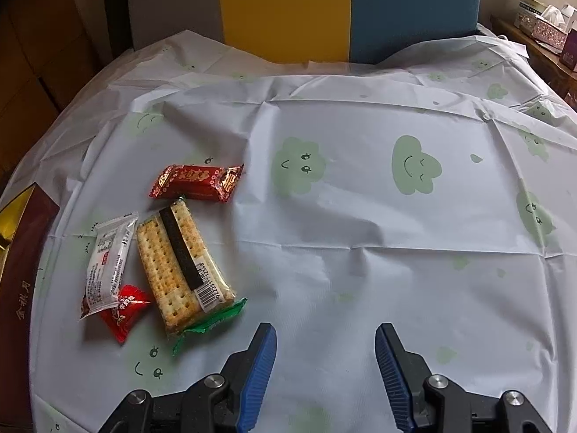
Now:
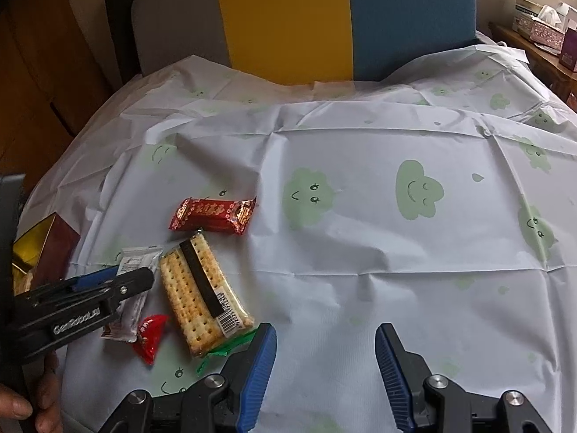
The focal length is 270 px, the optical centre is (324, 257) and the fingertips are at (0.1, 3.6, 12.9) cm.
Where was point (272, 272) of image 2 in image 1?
[257, 242]
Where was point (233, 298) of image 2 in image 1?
[213, 269]
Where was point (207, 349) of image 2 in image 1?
[183, 326]
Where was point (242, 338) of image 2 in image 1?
[222, 313]
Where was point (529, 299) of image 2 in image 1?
[527, 284]
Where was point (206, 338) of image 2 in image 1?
[183, 313]
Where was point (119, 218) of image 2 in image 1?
[99, 187]
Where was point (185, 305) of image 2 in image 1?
[162, 277]
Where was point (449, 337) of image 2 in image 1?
[446, 319]
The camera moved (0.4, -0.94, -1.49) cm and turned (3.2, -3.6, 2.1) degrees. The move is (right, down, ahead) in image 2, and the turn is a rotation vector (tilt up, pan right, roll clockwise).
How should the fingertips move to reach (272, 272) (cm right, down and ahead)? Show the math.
Match in image 1: (257, 242)
Lens distortion: small
With the camera's turn undone = (257, 242) rotated by (-3.2, 3.6, -2.1) degrees = (275, 259)
Disparity in y = 259 - 272 = -13 px
Pixels from centre = 259 - 257 = 2 px
Depth = (focal length · move down - pixels from centre · move ahead) / disparity = (270 · (-0.94) - 2 · (-1.49)) / (-13) = (-253.8 - (-2.98)) / (-13) = -250.82 / (-13) = 19.3 cm
Right of the camera = (x - centre x) · depth / focal length = (272 - 324) · 19.3 / 270 = -3.7 cm
Down from the camera = (y - centre y) · depth / focal length = (272 - 257) · 19.3 / 270 = 1.1 cm
From the fingertips = (right, down, depth) - fingertips = (-3.7, 1.1, 19.3) - (0.1, 3.6, 12.9) = (-3.8, -2.5, 6.4) cm
Between the fingers? no
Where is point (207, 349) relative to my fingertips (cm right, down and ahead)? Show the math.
Match in image 1: (183, 326)
Lens distortion: too large to triangulate
Estimated depth ≈ 16.0 cm
Right of the camera ≈ -7.8 cm
Down from the camera ≈ 6.1 cm
From the fingertips = (right, down, depth) - fingertips = (-7.8, 6.1, 16.0) - (0.1, 3.6, 12.9) = (-7.9, 2.5, 3.1) cm
Between the fingers? no
